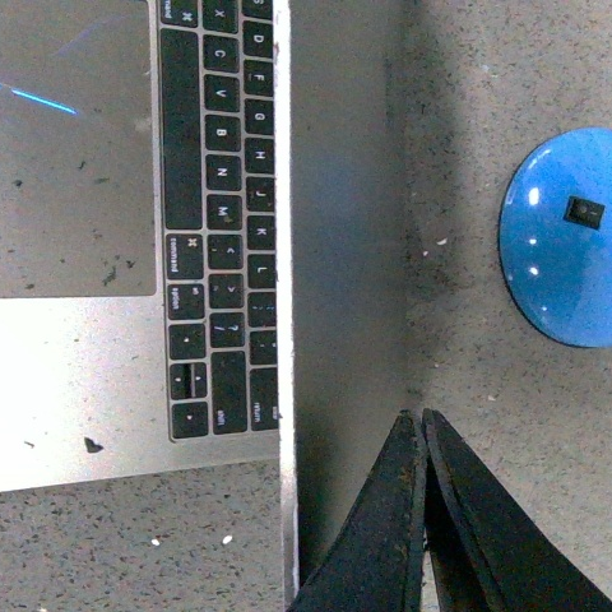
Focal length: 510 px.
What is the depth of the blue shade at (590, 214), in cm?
32.3
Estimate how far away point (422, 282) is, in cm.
29.2
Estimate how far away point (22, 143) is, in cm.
22.1
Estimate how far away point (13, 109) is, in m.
0.220
